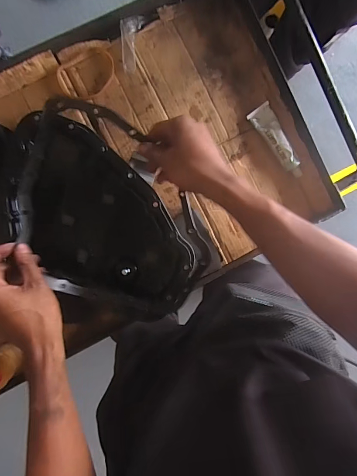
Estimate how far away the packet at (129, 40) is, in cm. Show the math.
Edges: (132, 16), (128, 73)
Physical size ≈ 9.8 cm
Size in pixels = sqrt((132 - 128)^2 + (73 - 16)^2) = 57 px
Focal length ≈ 330 px
Distance = focal length * physical size / size in pixels = 330 * 9.8 / 57 = 56.7 cm
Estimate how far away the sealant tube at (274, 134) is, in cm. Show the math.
Edges: (259, 106), (297, 177)
Physical size ≈ 14.5 cm
Size in pixels = sqrt((297 - 259)^2 + (177 - 106)^2) = 81 px
Distance = focal length * physical size / size in pixels = 330 * 14.5 / 81 = 59.1 cm
